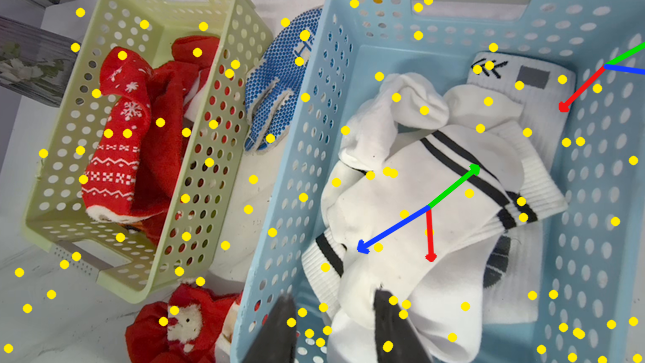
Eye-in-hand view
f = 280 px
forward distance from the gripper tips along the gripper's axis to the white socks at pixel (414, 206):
9.6 cm
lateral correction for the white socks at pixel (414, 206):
right
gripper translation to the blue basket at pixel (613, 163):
right: 16.6 cm, then up: 0.5 cm, then forward: 8.4 cm
